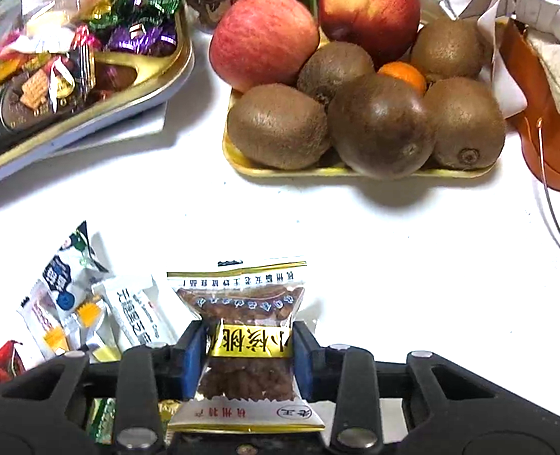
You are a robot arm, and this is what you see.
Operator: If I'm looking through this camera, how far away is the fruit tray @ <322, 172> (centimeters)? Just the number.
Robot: 22.9
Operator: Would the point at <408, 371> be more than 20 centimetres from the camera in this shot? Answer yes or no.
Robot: no
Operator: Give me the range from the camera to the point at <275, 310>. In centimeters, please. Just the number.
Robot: 14.1
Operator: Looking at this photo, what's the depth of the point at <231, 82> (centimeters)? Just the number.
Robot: 24.3
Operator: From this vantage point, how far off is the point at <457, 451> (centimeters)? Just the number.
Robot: 4.9
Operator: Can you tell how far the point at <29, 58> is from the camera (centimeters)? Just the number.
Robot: 24.3
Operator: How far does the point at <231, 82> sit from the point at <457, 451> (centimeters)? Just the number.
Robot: 24.6
